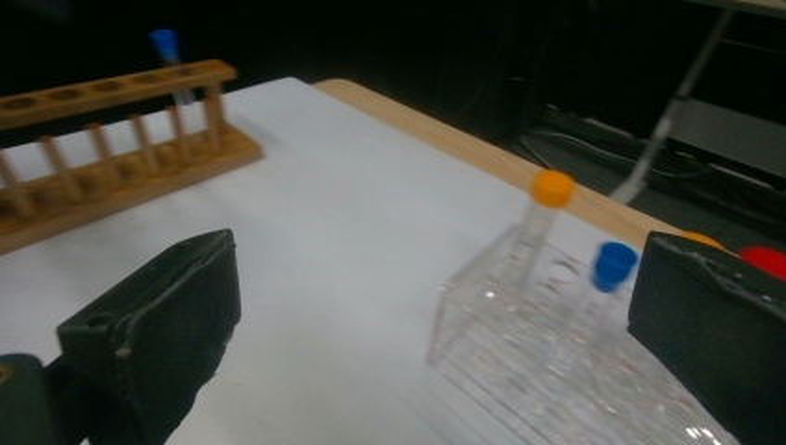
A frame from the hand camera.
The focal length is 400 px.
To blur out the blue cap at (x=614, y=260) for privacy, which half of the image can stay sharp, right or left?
left

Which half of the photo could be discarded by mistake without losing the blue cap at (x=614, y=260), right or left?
left

